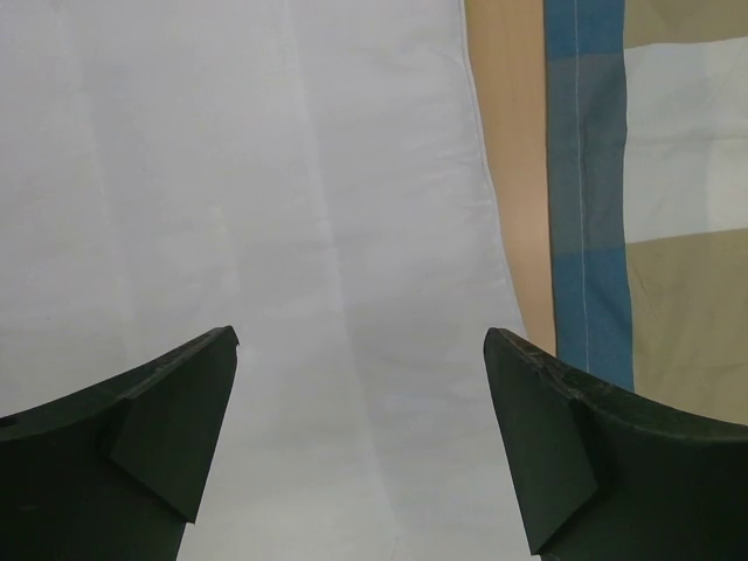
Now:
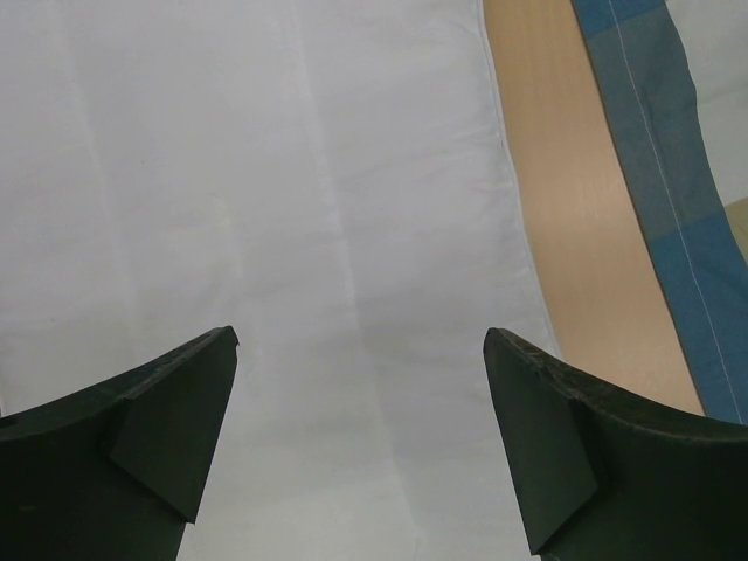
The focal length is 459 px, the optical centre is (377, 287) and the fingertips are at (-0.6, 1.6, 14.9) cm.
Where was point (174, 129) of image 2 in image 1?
[173, 140]
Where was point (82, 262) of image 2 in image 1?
[78, 264]
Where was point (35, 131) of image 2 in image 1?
[37, 137]
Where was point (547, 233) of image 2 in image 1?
[522, 248]
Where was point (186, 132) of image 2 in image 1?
[184, 144]
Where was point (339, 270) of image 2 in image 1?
[329, 277]
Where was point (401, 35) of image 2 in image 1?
[392, 61]
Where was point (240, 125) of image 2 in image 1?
[237, 139]
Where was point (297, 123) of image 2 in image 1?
[292, 138]
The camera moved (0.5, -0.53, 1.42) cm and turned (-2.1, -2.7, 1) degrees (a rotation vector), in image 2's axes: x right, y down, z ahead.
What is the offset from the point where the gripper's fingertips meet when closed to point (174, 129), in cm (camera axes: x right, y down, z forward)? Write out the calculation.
Same point in image 1: (173, 140)
Lens distortion: small
Corrected for the turn = (173, 140) rotated by (2.1, 2.7, -1) degrees = (193, 128)
Parallax in x = 193 - 174 = 19 px
Pixels from centre = 193 - 377 = -184 px
Depth = (focal length * move right - pixels from centre * move ahead) / parallax = (459 * 0.5 - (-184) * 1.42) / 19 = (229.5 - (-261.28)) / 19 = 490.78 / 19 = 25.8 cm
Right of the camera = (x - centre x) * depth / focal length = (174 - 377) * 25.8 / 459 = -11.4 cm
Down from the camera = (y - centre y) * depth / focal length = (129 - 287) * 25.8 / 459 = -8.9 cm
Offset = (right, down, depth) - fingertips = (-11.4, -8.9, 25.8) - (-0.6, 1.6, 14.9) = (-10.8, -10.5, 10.9) cm
Is that point where the fingertips would close? no
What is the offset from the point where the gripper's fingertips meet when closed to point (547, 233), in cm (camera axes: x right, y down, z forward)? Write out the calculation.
Same point in image 1: (522, 248)
Lens distortion: small
Corrected for the turn = (522, 248) rotated by (2.1, 2.7, -1) degrees = (546, 227)
Parallax in y = 227 - 233 = -6 px, too small to triangulate
Depth by eye: about 30.0 cm
Right of the camera = (x - centre x) * depth / focal length = (547 - 377) * 30.0 / 459 = 11.1 cm
Down from the camera = (y - centre y) * depth / focal length = (233 - 287) * 30.0 / 459 = -3.5 cm
Offset = (right, down, depth) - fingertips = (11.1, -3.5, 30.0) - (-0.6, 1.6, 14.9) = (11.7, -5.1, 15.1) cm
Is that point where the fingertips would close? no
